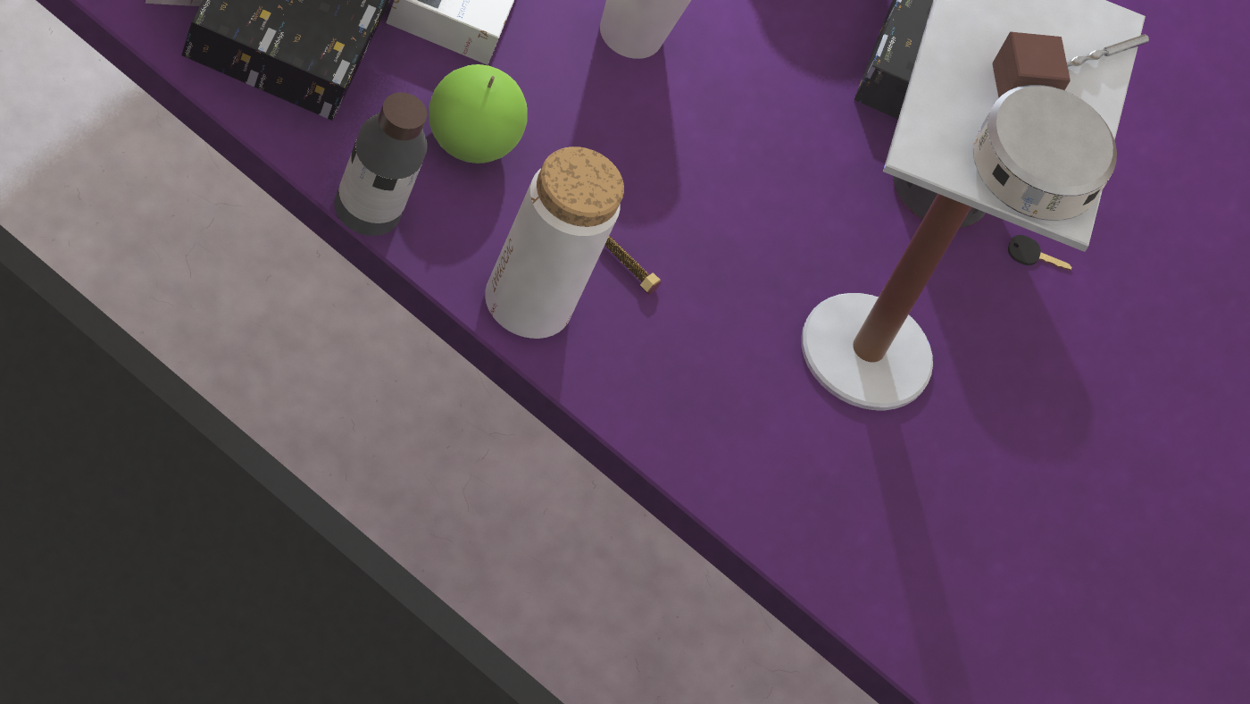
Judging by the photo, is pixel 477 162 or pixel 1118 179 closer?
pixel 477 162

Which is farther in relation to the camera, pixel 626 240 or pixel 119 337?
pixel 626 240

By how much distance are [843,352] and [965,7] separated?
12.07 inches

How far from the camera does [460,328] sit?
273.3 centimetres

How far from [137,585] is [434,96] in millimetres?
428

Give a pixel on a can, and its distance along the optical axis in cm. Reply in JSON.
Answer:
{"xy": [1045, 152], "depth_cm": 249.6}

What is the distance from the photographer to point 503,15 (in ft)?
9.345

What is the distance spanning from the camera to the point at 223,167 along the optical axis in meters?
3.642

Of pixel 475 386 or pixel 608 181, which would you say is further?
pixel 475 386

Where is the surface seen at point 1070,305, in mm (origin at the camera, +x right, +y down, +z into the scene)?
(317, -33, 2886)

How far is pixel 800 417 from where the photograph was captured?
2.764 metres

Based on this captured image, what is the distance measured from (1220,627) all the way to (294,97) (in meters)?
0.731

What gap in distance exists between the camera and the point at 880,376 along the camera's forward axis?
109.97 inches

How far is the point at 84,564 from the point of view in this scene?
2.590 m

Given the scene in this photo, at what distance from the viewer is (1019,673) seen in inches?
106.14

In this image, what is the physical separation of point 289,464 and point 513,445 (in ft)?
0.675

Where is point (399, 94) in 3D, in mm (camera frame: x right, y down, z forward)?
(-149, -171, 2681)

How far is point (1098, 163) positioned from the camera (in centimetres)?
250.3
